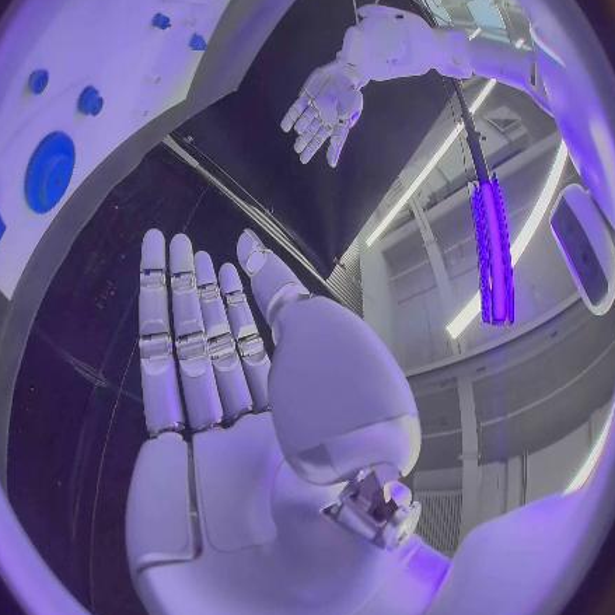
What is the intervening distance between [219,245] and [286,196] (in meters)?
0.605

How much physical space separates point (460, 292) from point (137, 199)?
3.321 metres

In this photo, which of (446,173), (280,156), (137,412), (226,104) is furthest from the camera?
(446,173)

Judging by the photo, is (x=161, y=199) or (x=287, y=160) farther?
(x=287, y=160)

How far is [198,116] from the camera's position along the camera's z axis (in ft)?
2.452

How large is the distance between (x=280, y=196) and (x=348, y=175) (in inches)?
19.79

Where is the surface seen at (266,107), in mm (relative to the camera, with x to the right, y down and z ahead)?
(-214, -923, 824)

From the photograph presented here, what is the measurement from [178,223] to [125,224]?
240 mm

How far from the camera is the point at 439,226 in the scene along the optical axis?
8.289ft

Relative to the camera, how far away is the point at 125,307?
49.6cm

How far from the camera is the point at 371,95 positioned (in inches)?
35.00

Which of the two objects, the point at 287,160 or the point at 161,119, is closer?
the point at 161,119

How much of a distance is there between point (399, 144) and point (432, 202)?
2.365 metres

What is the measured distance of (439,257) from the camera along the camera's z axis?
2.033m

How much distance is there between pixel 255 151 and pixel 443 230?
9.381ft

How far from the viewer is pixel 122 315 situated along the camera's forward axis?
0.486 meters

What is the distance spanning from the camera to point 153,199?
0.582 meters

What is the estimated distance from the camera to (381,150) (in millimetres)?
1134

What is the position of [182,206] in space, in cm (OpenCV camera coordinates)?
(-56.7, -37.1, 69.3)

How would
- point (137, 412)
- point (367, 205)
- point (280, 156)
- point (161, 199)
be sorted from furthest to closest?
point (367, 205) → point (280, 156) → point (161, 199) → point (137, 412)

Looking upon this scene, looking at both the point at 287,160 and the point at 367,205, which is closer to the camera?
the point at 287,160

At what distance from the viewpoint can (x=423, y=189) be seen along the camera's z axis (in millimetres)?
2896

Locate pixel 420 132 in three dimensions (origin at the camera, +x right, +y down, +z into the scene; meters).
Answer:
(0.904, -1.060, 1.066)
